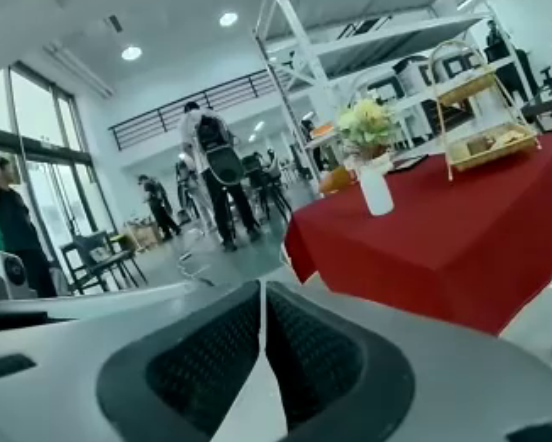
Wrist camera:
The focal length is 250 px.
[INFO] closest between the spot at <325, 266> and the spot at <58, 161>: spot at <325, 266>
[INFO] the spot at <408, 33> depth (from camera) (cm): 120.1
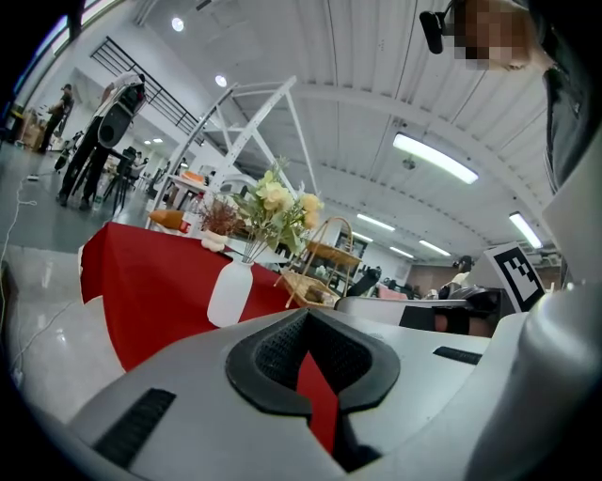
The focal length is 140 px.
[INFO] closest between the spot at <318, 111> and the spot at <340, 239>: spot at <318, 111>
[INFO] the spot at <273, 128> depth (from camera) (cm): 113.5
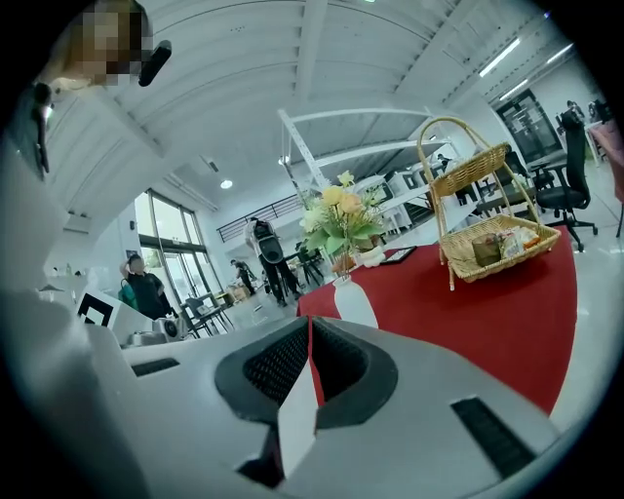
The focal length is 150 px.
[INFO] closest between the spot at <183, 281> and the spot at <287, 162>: spot at <287, 162>
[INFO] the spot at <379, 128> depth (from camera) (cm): 127.7
